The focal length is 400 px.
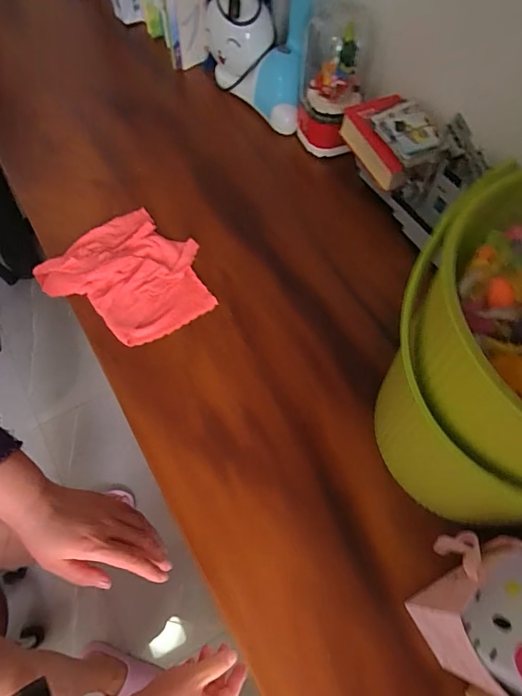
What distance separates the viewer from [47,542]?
0.372 metres

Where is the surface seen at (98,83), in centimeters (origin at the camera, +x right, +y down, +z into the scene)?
(-35.6, -56.7, 98.5)

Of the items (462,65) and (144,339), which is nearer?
(144,339)

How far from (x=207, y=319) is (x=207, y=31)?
53.4cm

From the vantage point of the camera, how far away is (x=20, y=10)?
109.5 cm

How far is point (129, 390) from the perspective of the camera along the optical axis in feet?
1.663

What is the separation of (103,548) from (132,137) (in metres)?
0.781

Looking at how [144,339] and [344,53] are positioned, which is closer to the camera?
[144,339]

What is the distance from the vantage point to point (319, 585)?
1.252ft

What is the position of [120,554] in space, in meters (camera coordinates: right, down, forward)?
(-0.140, 0.211, 0.386)

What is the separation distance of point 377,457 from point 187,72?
2.699ft

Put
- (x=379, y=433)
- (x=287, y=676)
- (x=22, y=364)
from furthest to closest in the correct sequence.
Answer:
(x=22, y=364)
(x=379, y=433)
(x=287, y=676)

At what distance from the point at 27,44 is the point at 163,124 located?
1.749 ft

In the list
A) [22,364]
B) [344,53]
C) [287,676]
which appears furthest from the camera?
[22,364]

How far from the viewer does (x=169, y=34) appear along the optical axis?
0.856 m

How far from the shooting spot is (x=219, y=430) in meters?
0.473

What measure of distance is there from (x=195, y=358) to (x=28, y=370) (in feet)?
3.893

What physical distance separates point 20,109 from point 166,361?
958 mm

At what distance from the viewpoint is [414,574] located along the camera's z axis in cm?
38.4

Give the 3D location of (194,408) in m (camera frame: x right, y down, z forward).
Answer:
(-0.080, 0.080, 0.489)

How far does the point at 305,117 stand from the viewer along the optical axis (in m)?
0.703

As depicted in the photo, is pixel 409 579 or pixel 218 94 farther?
pixel 218 94

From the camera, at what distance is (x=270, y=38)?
736 millimetres
